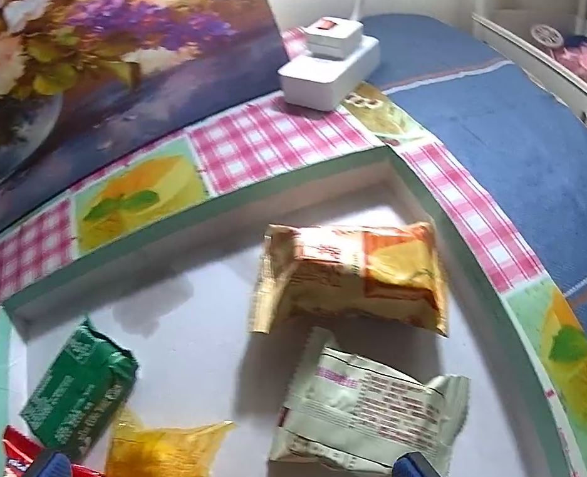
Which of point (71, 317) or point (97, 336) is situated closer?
point (97, 336)

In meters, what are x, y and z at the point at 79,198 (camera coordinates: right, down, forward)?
(-0.188, -0.045, 0.309)

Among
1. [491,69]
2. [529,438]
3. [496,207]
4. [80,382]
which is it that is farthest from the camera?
[491,69]

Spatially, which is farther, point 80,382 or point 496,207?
point 496,207

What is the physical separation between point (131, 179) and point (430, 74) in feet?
0.963

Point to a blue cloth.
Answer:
(534,148)

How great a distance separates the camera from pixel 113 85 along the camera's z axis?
0.961 ft

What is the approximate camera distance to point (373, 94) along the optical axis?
12.83 inches

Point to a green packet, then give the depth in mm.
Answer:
(76, 392), 168 mm

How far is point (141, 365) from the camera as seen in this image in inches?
7.86

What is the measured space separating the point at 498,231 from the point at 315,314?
0.445 feet

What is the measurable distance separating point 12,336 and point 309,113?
11.46 inches

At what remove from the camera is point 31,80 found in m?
0.260

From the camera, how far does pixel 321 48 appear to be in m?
0.312

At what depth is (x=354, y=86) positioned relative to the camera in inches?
12.97

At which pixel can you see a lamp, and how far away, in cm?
[327, 61], 31.1 cm

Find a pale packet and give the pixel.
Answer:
(365,411)

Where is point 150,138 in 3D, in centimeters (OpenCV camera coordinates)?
(-12.5, -9.7, 33.2)

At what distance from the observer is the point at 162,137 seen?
1.098 ft

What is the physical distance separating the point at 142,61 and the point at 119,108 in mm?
48

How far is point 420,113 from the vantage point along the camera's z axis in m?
0.302

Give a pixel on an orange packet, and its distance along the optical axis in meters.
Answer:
(346, 280), 0.172 meters
